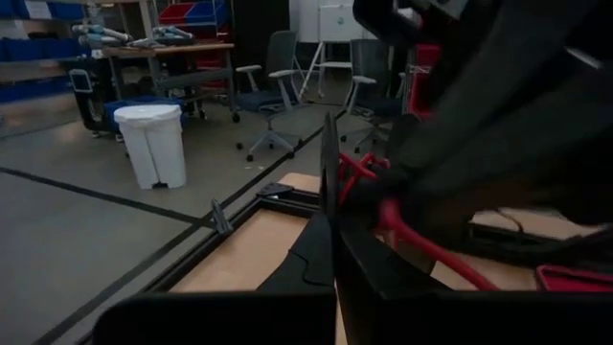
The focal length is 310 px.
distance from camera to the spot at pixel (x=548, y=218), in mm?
About 578mm from the camera.
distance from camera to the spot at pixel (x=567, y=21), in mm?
About 72mm from the camera.
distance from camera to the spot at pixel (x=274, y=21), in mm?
About 4136mm from the camera.
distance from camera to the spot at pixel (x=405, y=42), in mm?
About 145mm from the camera.
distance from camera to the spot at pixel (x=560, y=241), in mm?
About 490mm from the camera.
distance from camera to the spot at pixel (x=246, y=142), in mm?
About 3363mm from the camera.
